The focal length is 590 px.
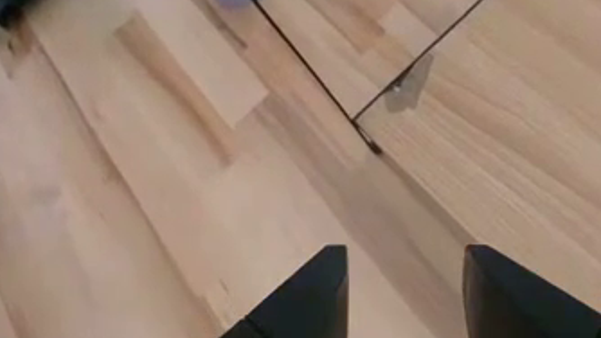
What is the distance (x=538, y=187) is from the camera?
30.8 centimetres

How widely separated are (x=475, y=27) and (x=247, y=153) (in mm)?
191

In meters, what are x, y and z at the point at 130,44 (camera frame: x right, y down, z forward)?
(-0.151, -0.113, 0.545)

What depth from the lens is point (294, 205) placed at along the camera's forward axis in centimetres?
41.7

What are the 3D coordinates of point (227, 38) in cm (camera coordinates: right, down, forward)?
(-6.0, -10.9, 50.0)

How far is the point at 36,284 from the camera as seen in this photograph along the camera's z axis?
48.6 centimetres

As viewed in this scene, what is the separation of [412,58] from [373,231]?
0.429 ft

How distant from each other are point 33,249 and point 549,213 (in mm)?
405

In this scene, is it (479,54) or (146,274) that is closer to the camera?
(479,54)

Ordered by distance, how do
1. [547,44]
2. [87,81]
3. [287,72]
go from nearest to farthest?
[547,44] < [287,72] < [87,81]

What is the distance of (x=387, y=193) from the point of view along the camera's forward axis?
391 mm

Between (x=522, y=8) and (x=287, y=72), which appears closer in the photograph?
(x=522, y=8)

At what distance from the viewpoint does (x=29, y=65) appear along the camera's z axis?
1.937 feet

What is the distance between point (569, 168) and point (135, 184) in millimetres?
328

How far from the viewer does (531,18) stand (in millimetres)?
345

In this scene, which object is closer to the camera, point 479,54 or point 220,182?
point 479,54

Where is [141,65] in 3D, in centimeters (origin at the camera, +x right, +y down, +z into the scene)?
(-13.7, -9.1, 52.8)

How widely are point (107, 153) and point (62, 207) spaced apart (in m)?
0.06

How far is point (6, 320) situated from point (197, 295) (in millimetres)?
173

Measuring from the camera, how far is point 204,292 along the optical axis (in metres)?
0.42

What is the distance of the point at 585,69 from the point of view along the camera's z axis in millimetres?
319

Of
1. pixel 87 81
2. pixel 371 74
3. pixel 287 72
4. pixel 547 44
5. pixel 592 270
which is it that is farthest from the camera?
pixel 87 81

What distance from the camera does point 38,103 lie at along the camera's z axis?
22.22 inches
